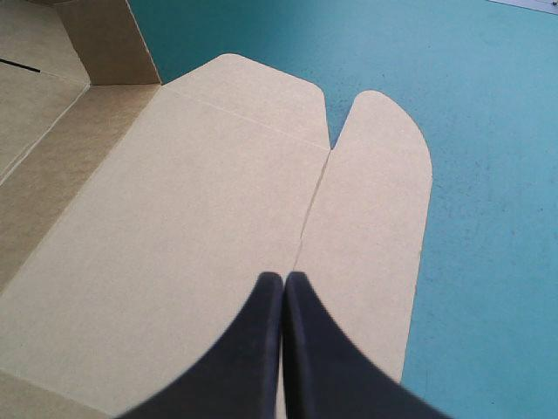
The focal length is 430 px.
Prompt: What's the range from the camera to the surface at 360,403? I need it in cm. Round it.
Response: Around 6cm.

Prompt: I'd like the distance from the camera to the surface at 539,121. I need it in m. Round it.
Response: Around 0.47m.

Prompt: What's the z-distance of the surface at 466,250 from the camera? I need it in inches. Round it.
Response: Around 15in.

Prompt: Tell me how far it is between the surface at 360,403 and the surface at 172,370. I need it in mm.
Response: Around 268mm.

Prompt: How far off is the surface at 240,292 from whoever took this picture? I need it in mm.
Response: Around 336mm.

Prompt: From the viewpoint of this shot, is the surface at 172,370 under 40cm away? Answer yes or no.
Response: Yes.

